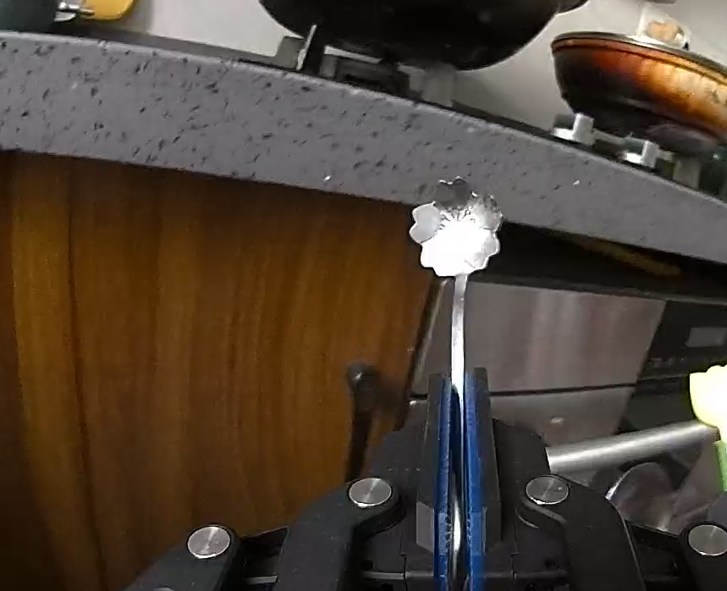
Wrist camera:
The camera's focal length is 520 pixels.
Input: Tell me the distance from the viewpoint to pixel 621,233. Reply in plain English.
Output: About 266 mm from the camera.
Input: dist pixel 719,161 to pixel 90,306? Reply in plain English.
Output: It comes to 1079 mm.
Input: Camera distance of pixel 719,161? Reply in plain English.
Output: Maybe 845 mm.
Input: ok so pixel 349,121 and pixel 92,458, which one is further away from the camera in this shot
Reply in plain English.
Output: Pixel 92,458 is farther.
